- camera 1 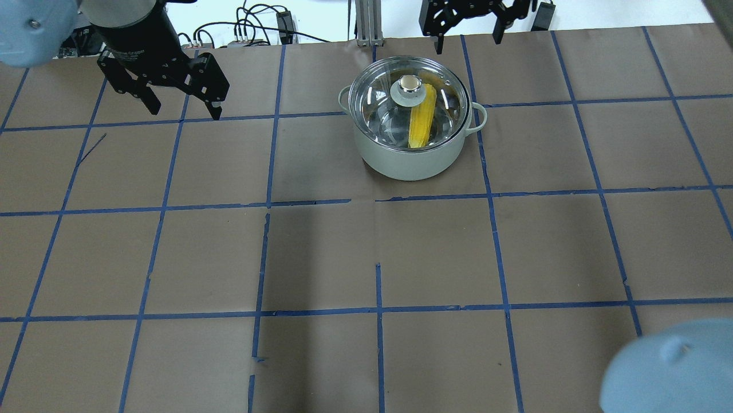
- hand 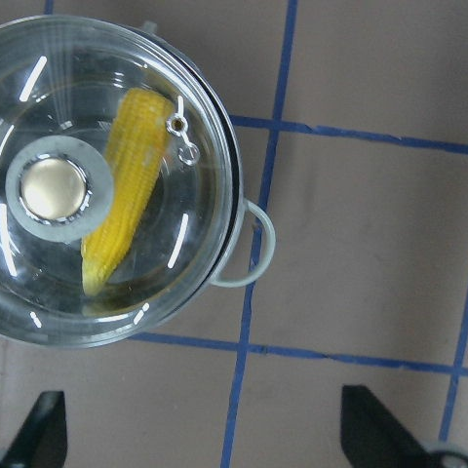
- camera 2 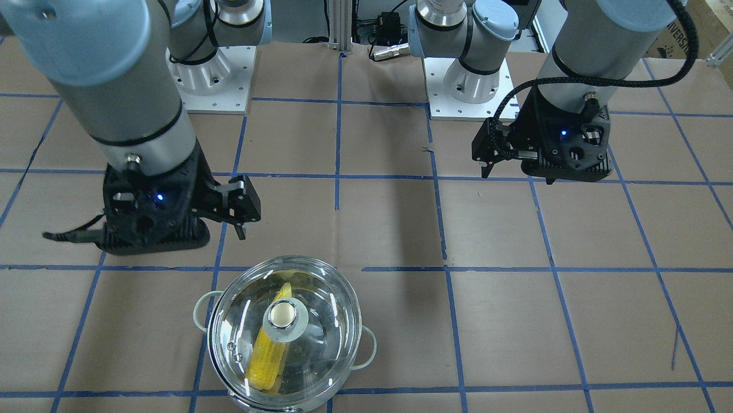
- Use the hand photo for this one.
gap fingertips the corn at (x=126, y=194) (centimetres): 24
